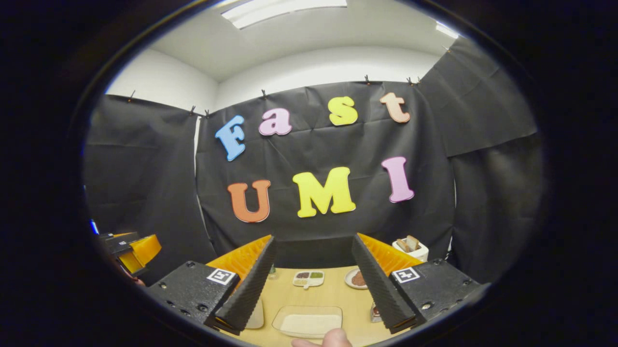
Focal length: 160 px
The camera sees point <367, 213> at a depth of 873 mm.
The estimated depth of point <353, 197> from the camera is 909 mm.
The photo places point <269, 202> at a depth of 968 mm.
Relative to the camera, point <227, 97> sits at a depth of 1472 mm.
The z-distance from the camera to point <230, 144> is 1000 mm.
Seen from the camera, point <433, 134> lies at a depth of 843 mm.
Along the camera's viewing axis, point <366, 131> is 961 mm out.
